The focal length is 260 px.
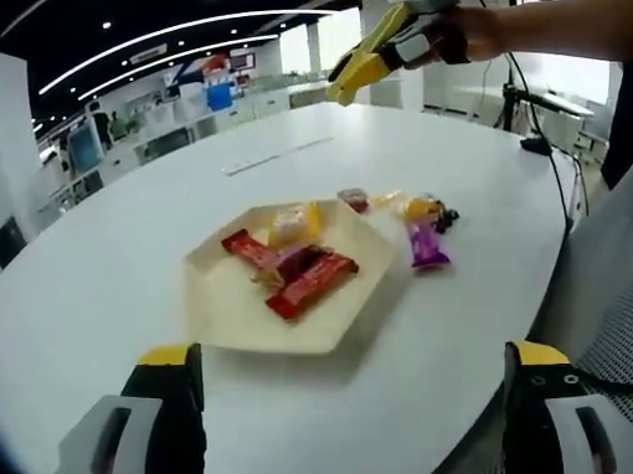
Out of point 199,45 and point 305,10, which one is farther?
point 199,45

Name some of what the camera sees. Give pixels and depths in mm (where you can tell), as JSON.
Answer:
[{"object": "black cable", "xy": [539, 145]}, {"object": "thin white strip", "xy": [278, 155], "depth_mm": 602}, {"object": "yellow candy", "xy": [296, 225], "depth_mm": 290}, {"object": "cream hexagonal tray", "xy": [221, 303], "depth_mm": 244}, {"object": "purple packet", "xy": [427, 243], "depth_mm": 251}, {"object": "small red candy", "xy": [353, 197]}]

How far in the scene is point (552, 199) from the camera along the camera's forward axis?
303mm

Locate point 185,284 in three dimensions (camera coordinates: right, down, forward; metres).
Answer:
(-0.130, 0.046, 0.233)

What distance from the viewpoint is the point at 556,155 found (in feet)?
1.492

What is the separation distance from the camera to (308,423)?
0.481 ft

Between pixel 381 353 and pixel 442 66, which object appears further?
pixel 442 66

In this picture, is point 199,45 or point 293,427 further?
point 199,45

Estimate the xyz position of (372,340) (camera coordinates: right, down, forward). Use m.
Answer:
(0.043, 0.082, 0.194)

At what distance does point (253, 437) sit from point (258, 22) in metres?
7.245

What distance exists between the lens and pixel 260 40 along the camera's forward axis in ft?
17.606

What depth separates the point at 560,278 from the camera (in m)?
0.189

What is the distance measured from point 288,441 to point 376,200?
1.030ft

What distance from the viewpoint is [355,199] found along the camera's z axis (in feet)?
1.204

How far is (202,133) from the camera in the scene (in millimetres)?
2549

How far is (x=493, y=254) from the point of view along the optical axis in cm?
24.1

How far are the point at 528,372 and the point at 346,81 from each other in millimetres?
263

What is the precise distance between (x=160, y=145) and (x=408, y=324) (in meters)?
3.399
